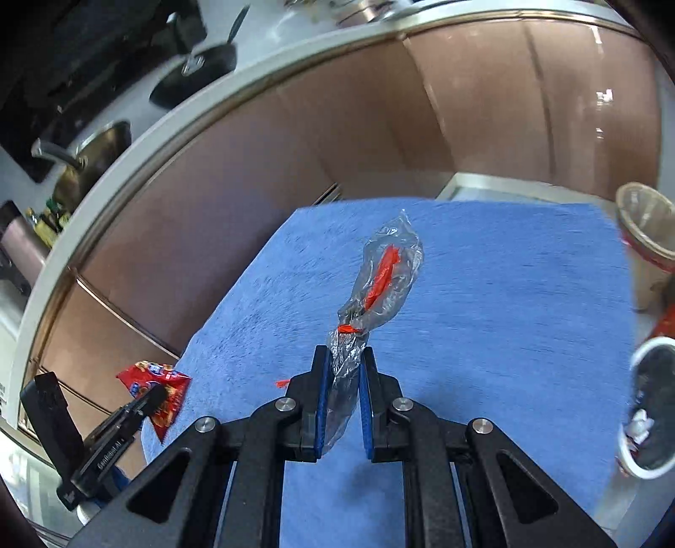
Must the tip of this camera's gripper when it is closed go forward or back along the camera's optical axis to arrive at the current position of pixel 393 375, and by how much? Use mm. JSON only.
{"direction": "forward", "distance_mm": 97}

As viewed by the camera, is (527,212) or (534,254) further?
(527,212)

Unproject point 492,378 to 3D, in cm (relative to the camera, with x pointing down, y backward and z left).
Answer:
(7.5, -17.7, -12.2)

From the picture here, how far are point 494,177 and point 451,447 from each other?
3.786 ft

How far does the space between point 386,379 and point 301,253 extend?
360 millimetres

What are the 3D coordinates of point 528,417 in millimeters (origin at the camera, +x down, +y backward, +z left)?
(99, -142, -141)

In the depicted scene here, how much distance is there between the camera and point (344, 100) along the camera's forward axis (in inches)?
22.56

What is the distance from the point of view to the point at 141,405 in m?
0.17

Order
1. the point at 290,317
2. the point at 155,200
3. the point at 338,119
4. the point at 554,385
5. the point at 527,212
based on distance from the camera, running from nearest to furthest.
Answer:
the point at 554,385
the point at 527,212
the point at 290,317
the point at 155,200
the point at 338,119

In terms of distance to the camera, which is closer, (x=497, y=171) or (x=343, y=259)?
(x=343, y=259)

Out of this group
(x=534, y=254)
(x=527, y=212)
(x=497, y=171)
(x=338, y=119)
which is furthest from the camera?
(x=497, y=171)

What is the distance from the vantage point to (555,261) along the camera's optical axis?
0.659 ft

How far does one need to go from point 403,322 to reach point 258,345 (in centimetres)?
20.0

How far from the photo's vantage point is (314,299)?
13.62 inches

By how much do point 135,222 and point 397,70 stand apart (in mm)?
885

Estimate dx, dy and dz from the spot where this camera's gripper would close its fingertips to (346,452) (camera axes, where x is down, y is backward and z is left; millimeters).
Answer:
(109, -68, -2)

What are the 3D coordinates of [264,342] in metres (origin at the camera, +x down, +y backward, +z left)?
(0.075, -0.339, 0.107)

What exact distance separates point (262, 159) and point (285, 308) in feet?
1.16

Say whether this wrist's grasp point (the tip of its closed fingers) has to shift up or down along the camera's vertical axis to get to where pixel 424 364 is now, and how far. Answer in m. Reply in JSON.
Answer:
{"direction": "down", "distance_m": 0.033}

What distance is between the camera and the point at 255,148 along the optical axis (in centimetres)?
48.1

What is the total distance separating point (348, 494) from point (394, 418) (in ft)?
0.54

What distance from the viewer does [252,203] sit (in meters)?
0.52

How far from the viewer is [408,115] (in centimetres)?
73.9

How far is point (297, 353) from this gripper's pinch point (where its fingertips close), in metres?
0.18

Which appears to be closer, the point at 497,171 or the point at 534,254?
the point at 534,254

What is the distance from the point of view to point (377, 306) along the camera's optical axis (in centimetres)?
10.6

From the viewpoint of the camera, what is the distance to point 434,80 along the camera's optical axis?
69.7cm
